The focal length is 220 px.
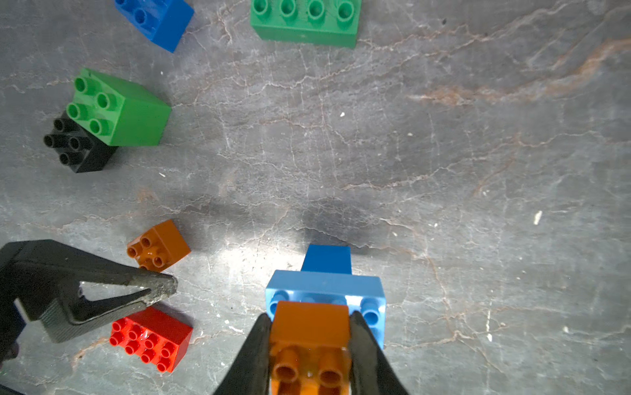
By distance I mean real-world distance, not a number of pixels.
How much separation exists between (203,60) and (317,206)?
12.8 centimetres

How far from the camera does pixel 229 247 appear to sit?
0.18 m

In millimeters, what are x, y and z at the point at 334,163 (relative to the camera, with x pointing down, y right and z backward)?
(-22, 18, -159)

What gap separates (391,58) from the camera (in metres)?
0.14

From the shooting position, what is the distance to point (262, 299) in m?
0.19

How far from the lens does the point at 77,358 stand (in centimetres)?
24.0

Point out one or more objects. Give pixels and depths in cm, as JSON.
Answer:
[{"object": "light blue brick", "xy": [324, 287], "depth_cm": 11.9}, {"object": "orange brick", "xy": [310, 328], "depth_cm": 8.6}, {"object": "green oblong brick", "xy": [303, 19], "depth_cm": 12.7}]

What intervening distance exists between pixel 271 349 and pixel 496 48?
191mm

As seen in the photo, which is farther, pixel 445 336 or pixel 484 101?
pixel 445 336

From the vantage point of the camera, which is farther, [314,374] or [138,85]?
[138,85]

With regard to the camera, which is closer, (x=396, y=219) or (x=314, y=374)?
(x=314, y=374)

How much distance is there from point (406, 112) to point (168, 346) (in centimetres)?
25.6

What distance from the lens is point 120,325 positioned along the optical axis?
19.0 cm

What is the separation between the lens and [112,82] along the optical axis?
0.459ft

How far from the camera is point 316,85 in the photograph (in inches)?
5.92

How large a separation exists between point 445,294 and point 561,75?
0.15 meters

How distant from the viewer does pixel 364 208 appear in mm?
162

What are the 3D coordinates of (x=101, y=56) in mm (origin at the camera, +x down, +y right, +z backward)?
(-100, -160, -169)
